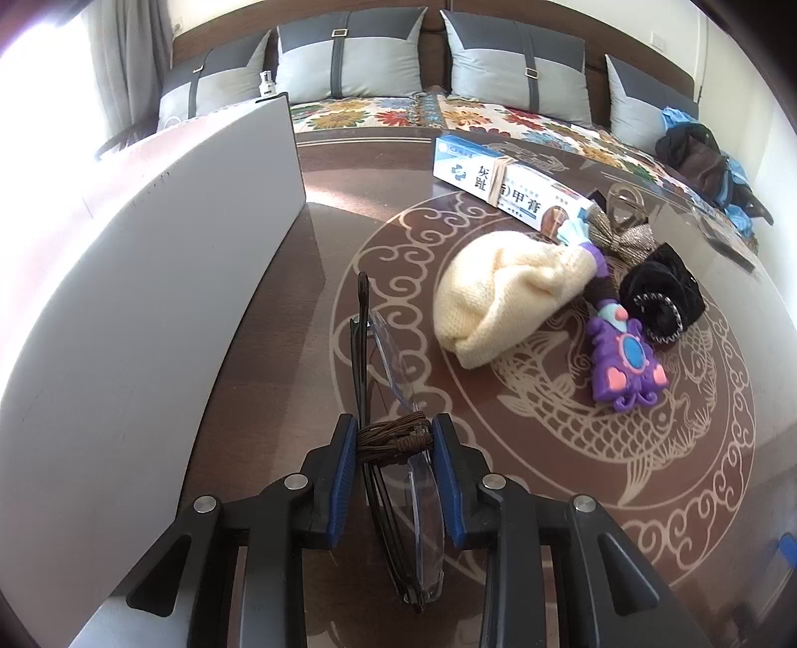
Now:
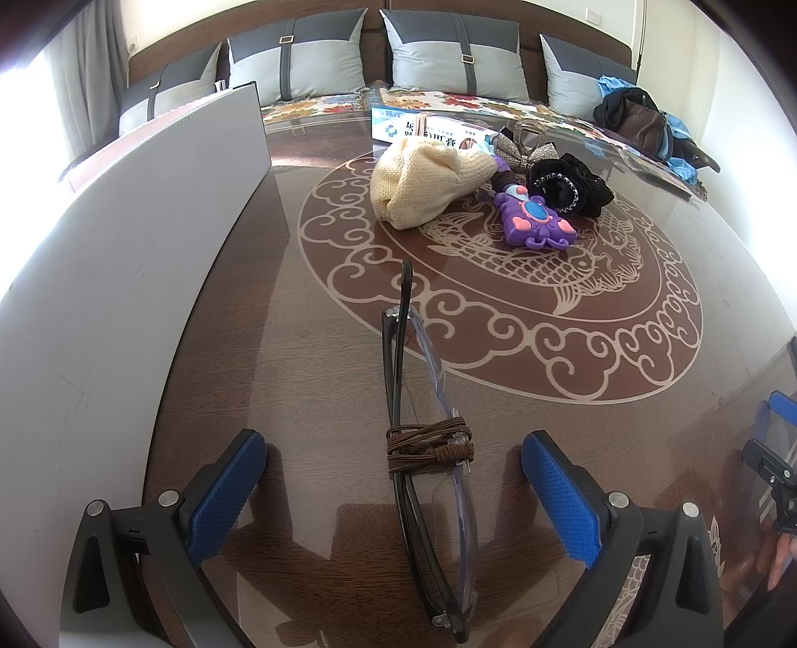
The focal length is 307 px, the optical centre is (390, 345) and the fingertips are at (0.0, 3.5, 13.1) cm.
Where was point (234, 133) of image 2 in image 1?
[262, 165]
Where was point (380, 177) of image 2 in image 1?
[452, 303]
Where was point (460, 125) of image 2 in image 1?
[549, 185]
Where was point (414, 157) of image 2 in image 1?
[513, 290]
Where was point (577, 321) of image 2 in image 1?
[638, 511]
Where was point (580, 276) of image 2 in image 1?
[656, 439]
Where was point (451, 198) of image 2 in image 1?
[539, 325]
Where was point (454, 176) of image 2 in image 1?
[552, 305]
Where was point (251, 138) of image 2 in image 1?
[282, 172]
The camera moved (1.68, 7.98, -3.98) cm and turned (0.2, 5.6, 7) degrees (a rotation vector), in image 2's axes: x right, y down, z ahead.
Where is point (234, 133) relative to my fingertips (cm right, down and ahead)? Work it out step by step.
Same point in image 1: (262, 165)
Lens distortion: too large to triangulate
Depth ≈ 17.7 cm
Right of the camera ≈ -12.3 cm
Down from the camera ≈ -16.8 cm
Offset = (right, down, depth) - fingertips = (-12.3, -16.8, 17.7) - (0.0, 3.5, 13.1) = (-12.3, -20.3, 4.6) cm
If I closed now, would that point be between the fingertips? no
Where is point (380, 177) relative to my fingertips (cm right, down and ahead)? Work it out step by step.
Same point in image 1: (452, 303)
Lens distortion: too large to triangulate
Depth ≈ 16.2 cm
Right of the camera ≈ -0.6 cm
Down from the camera ≈ -9.9 cm
Offset = (right, down, depth) - fingertips = (-0.6, -9.9, 16.2) - (0.0, 3.5, 13.1) = (-0.6, -13.4, 3.1) cm
If I closed now, would that point be between the fingertips? no
